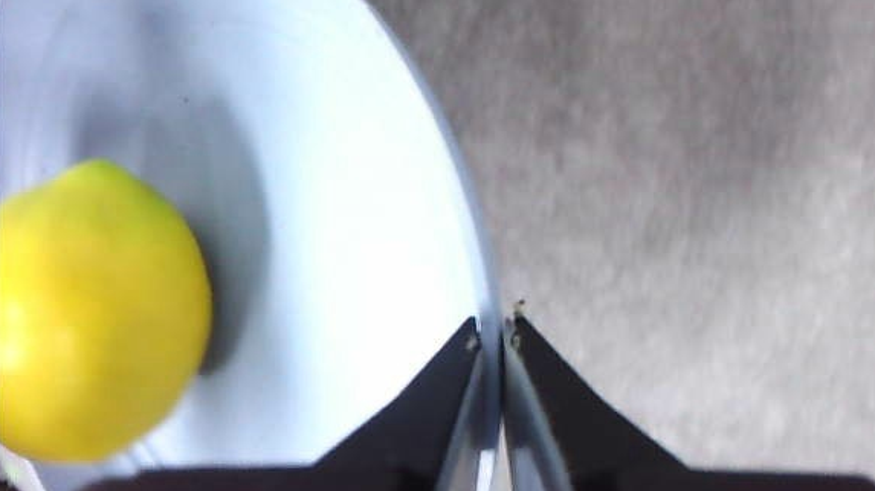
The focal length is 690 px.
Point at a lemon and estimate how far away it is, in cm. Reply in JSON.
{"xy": [104, 292], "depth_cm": 16.8}
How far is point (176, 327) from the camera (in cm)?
18.3
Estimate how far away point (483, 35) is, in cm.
25.5
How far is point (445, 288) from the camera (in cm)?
15.7
